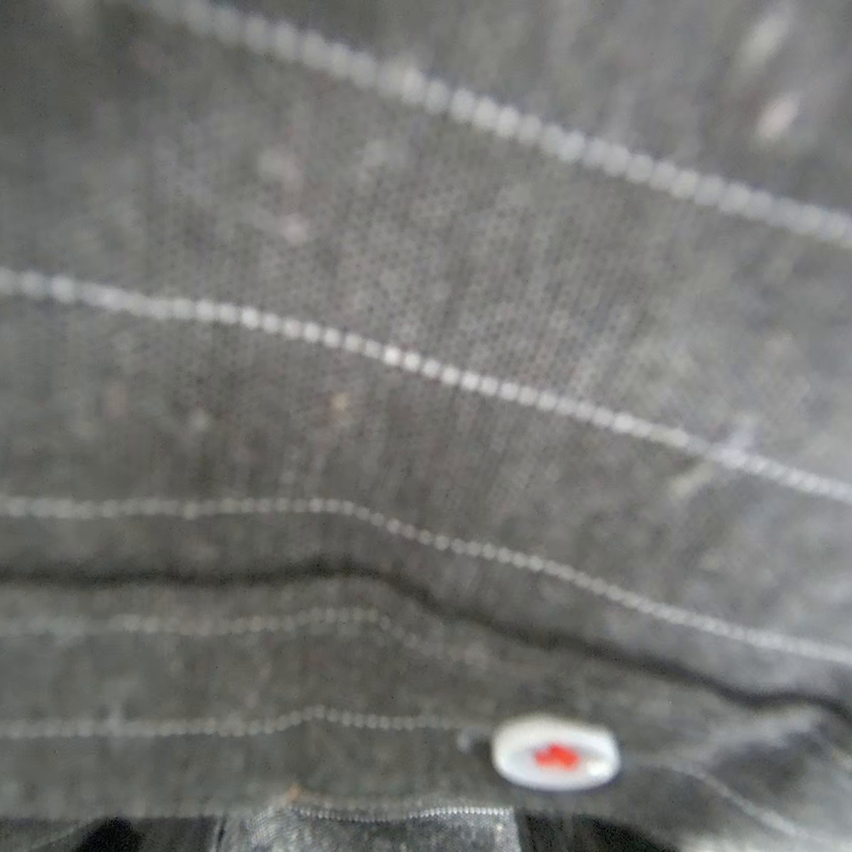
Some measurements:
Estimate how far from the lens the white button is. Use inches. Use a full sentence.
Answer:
From the lens, the white button is about 3 inches away.
